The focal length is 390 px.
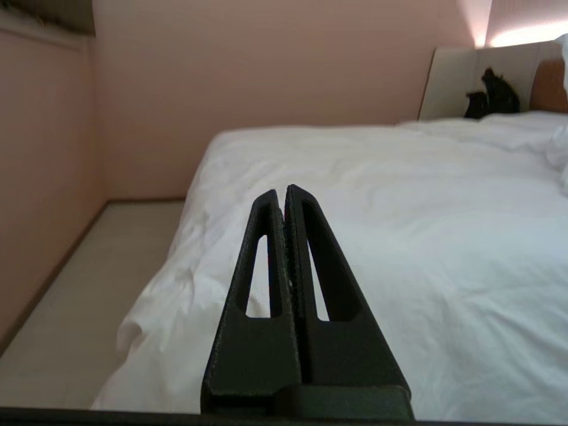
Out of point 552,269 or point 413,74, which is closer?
point 552,269

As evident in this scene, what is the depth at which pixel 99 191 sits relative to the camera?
8.058ft

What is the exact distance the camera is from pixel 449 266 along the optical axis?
69.0 centimetres

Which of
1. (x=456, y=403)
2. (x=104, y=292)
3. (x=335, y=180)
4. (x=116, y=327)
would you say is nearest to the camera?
(x=456, y=403)

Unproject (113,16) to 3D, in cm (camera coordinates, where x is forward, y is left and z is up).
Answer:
(234.0, 107.3, 123.8)

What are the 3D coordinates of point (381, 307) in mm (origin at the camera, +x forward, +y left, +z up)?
(642, -157, -154)

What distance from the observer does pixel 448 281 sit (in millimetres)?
674

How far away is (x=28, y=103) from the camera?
1.55m

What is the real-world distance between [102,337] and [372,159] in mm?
1128

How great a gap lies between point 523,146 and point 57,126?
2065 millimetres

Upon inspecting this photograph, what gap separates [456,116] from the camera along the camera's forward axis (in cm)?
315.0

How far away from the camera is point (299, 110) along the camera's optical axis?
9.444 ft

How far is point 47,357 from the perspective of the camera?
1.21m

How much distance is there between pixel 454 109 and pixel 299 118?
1230 mm

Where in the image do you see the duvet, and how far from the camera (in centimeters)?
(401, 236), 72.9 centimeters

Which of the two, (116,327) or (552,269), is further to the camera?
(116,327)

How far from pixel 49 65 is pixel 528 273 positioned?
206.3 cm

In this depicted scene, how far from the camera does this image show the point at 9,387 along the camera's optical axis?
1.09 meters
